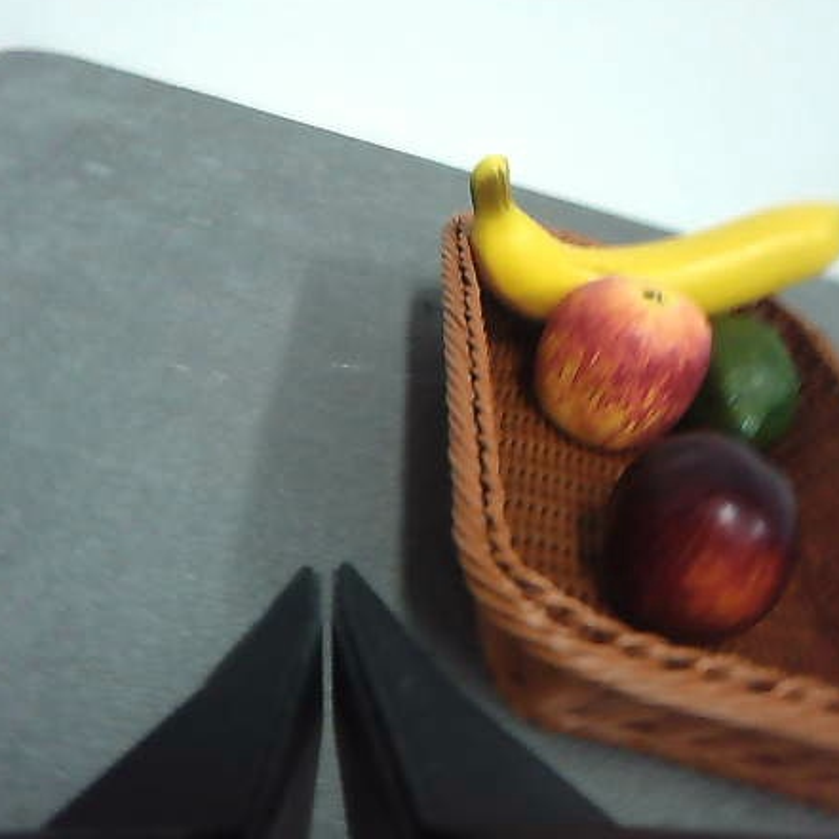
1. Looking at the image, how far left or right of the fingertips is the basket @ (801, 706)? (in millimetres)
Around 117 mm to the right.
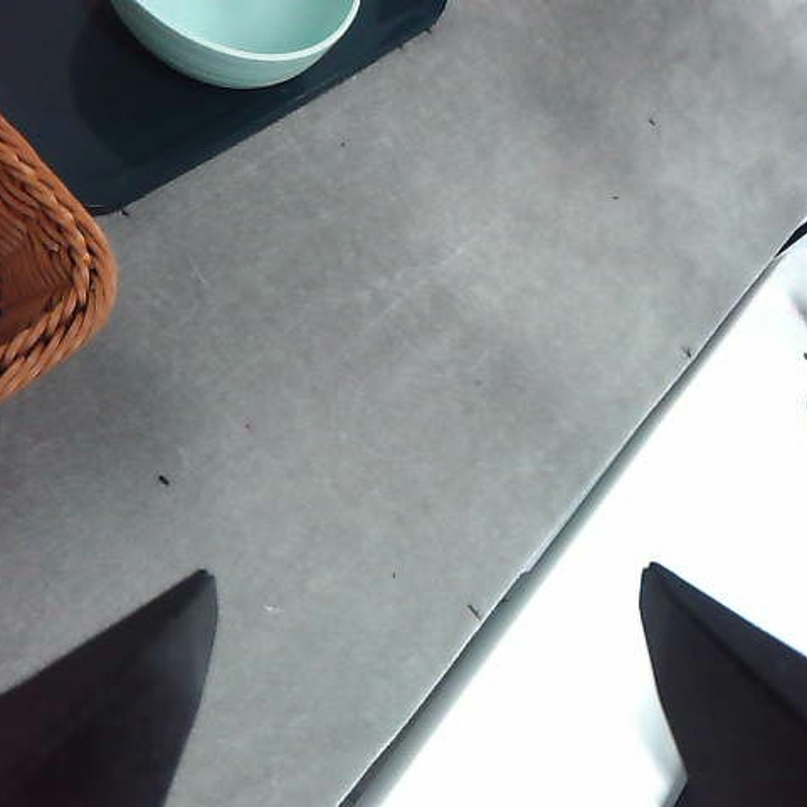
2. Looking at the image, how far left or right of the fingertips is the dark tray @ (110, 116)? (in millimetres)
Around 148 mm to the left.
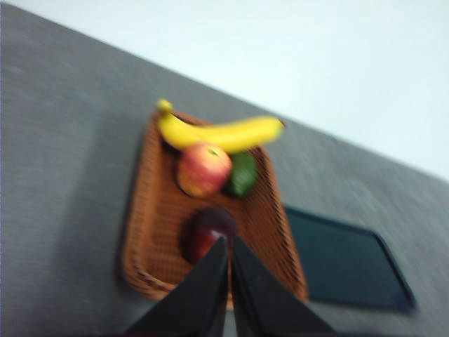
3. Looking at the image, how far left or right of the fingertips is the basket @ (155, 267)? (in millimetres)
Around 80 mm to the left.
